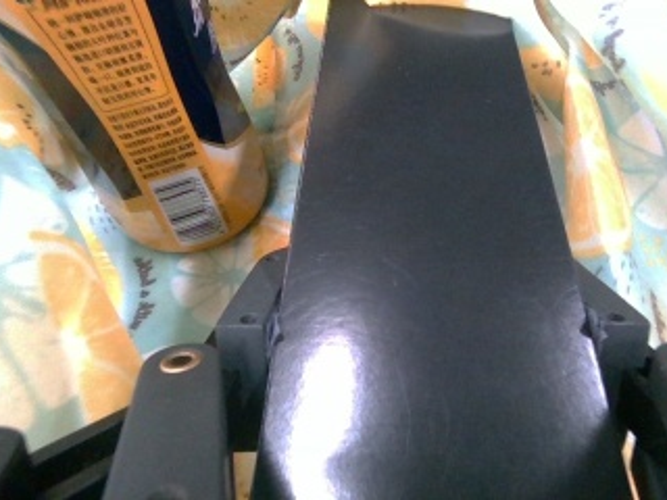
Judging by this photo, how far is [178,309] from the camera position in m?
0.169

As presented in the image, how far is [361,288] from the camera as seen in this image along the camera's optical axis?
0.078 metres

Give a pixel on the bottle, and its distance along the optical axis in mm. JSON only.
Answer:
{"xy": [151, 126], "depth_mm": 126}

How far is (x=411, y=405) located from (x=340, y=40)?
10.2 cm

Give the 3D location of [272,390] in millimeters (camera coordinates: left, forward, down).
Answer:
(9, 69, 21)

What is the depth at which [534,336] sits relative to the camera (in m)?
0.070

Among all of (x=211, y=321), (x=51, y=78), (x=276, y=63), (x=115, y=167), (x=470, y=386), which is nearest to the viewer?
(x=470, y=386)

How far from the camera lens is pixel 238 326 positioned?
0.074 metres

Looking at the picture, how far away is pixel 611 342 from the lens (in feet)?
0.224

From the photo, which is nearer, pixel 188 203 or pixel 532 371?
pixel 532 371

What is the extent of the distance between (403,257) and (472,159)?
2.8 centimetres

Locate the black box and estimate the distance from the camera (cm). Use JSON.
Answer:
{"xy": [428, 259], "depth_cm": 8.0}

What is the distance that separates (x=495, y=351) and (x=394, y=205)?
0.108 ft

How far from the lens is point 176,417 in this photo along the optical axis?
5.8 cm

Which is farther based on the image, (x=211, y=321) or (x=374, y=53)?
(x=211, y=321)

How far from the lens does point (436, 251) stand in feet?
0.264

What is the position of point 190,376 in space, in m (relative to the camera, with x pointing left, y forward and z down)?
(0.020, 0.066, 0.018)

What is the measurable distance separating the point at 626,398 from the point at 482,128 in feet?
0.196

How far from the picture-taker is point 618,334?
0.224 ft
